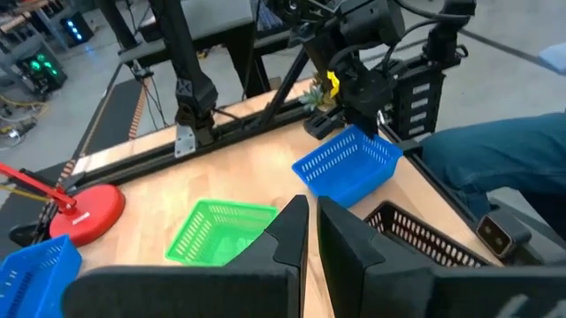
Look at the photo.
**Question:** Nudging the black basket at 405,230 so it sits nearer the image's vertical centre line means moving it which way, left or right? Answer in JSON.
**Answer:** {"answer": "left"}

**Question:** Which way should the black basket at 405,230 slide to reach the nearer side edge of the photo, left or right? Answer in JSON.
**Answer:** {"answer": "right"}

